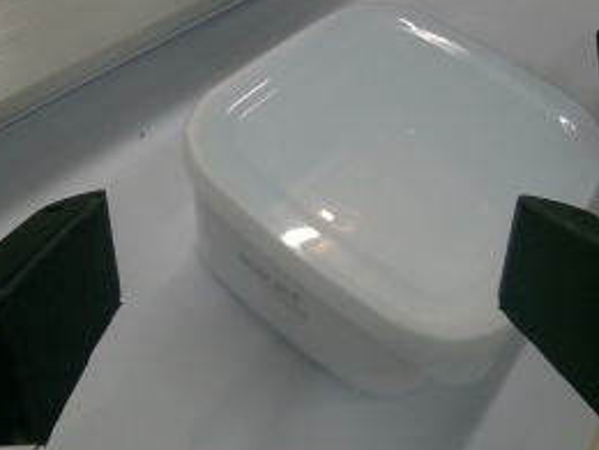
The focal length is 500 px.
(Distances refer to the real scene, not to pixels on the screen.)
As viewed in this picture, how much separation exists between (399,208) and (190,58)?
0.18 metres

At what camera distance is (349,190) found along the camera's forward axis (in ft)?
0.42

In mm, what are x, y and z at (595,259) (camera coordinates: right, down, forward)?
(42, 5, 73)

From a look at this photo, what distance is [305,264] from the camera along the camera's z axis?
114 millimetres

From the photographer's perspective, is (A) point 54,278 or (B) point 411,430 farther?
(B) point 411,430

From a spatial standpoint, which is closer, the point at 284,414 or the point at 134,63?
the point at 284,414

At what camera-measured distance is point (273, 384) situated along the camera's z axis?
174 mm

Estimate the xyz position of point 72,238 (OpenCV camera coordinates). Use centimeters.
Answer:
(-4.0, 0.2, 8.7)

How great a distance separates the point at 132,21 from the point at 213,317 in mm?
163

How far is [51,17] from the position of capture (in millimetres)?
246

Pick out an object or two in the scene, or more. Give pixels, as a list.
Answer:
- container (388, 174)

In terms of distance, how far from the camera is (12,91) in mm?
214

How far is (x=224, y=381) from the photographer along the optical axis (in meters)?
0.17

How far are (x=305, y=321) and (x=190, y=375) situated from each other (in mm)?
44

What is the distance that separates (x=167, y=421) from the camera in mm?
161

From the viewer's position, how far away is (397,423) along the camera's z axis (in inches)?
6.84

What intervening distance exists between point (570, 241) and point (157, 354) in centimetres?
13.9
